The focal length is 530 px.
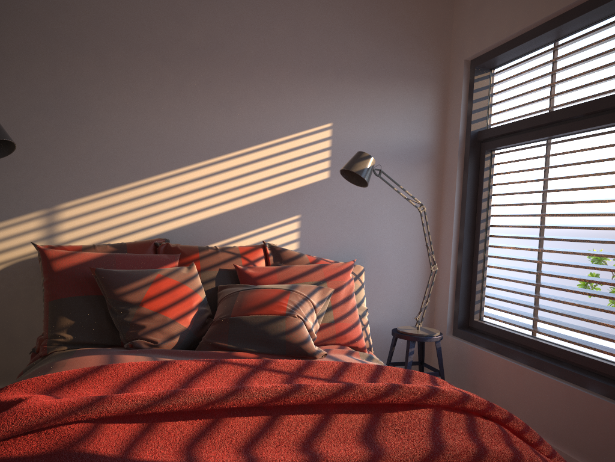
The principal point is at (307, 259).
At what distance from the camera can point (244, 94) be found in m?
3.51

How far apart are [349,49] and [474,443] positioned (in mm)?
2870

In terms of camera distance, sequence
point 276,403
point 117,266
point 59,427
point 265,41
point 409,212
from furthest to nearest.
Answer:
point 409,212 > point 265,41 > point 117,266 > point 276,403 > point 59,427

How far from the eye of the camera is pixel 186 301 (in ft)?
9.06

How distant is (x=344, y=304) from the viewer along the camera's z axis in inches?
119

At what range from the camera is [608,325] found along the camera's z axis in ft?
8.73

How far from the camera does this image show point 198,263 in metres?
3.16

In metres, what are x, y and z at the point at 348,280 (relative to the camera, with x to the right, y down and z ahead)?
(0.24, 0.12, 3.14)

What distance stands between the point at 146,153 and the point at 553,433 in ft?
9.37

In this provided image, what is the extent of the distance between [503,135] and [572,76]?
1.95 feet

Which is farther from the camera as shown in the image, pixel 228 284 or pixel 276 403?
pixel 228 284

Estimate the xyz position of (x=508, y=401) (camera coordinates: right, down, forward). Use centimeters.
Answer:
(118, 83, 313)

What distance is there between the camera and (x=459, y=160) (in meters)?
3.75

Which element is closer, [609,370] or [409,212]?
[609,370]

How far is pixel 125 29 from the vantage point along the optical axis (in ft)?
10.8

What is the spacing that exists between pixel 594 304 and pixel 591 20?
4.86 ft

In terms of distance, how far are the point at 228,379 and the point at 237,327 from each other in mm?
706

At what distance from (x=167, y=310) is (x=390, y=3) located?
2.64m

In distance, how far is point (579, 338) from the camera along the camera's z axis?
285 cm

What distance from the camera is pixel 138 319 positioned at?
2583mm

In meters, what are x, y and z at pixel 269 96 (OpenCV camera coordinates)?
(-0.25, -1.09, 3.55)

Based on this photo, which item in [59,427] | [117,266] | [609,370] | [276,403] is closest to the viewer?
[59,427]
